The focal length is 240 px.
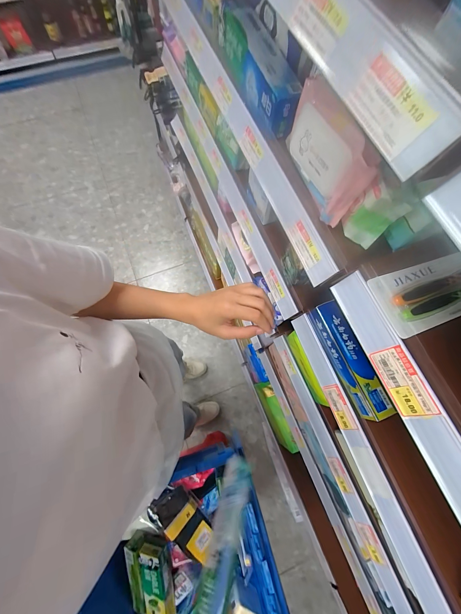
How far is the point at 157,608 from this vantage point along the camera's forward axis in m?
0.626

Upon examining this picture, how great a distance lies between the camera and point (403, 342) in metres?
0.243

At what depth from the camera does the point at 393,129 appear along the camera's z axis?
162 millimetres

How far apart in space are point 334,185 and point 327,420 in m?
0.483

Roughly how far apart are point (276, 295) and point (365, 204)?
0.826 ft

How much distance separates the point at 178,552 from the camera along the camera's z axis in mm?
674

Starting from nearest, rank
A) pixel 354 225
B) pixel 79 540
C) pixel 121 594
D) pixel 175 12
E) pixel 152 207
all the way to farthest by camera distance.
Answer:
pixel 79 540 → pixel 354 225 → pixel 175 12 → pixel 121 594 → pixel 152 207

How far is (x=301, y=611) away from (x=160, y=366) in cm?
144.6

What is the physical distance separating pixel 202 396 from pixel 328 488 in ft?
2.457

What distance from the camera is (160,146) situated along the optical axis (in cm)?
176.8

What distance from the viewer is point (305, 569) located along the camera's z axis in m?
1.108

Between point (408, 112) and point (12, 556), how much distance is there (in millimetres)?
370

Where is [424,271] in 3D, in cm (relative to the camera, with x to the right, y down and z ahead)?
(21.4, -3.9, 26.9)

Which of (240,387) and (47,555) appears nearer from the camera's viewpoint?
(47,555)

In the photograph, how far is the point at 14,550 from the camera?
0.493 feet

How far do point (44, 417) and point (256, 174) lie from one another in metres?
0.403

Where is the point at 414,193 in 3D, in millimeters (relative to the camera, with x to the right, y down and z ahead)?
(184, -113, 244)

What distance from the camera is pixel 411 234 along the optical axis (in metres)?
0.278

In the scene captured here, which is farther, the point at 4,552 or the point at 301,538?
the point at 301,538

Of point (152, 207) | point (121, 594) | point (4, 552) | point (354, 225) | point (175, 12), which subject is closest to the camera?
point (4, 552)

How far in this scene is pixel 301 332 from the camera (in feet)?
1.543

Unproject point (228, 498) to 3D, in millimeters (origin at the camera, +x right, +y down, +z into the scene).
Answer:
(-3, 296, 376)

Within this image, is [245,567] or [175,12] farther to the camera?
[245,567]
